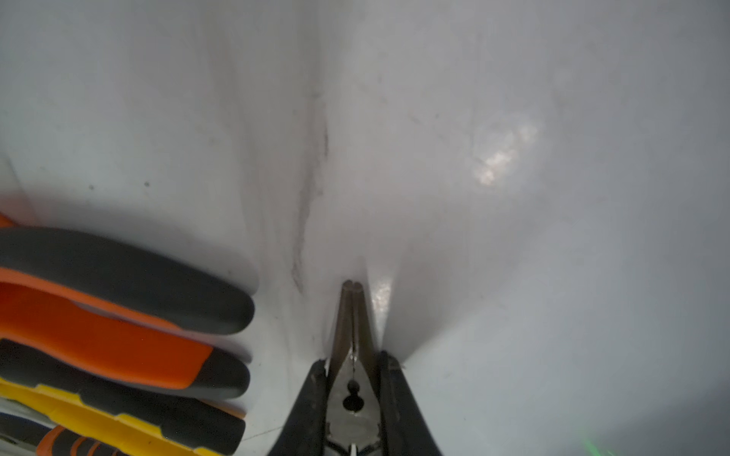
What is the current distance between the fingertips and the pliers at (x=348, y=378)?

2.0 centimetres

